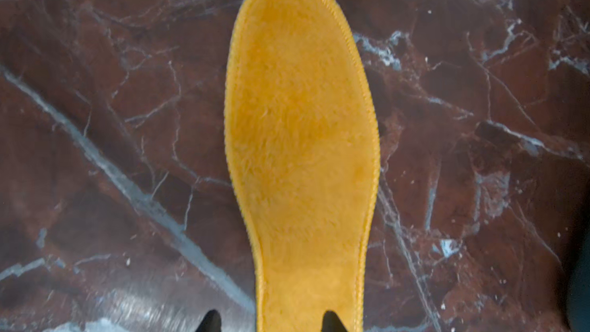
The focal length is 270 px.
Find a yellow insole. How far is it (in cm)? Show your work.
Pixel: (301, 124)
Opposite edges: (237, 198), (377, 187)
Span in the image = √((377 − 237)² + (198 − 187)²) = 140 px
Real span ≈ 7.3 cm
Depth = focal length × real span ÷ span in the image = 270 × 7.3 ÷ 140 = 14.1 cm
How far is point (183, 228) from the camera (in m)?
0.133
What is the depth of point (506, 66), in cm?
15.6
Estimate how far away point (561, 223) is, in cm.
16.6
